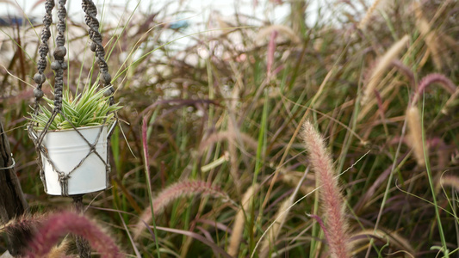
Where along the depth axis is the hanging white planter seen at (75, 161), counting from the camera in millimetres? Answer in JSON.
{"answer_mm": 1038}
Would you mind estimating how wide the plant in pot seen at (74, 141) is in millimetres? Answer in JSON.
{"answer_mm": 122}
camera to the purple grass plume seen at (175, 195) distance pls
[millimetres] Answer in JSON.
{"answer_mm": 1152}
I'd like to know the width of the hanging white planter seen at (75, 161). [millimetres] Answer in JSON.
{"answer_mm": 123}
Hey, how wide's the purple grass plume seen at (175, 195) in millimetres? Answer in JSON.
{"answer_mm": 25}
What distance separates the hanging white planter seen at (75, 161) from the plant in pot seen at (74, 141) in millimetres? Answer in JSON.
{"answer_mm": 31}
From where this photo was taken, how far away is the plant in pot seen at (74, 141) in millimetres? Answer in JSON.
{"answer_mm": 1035}
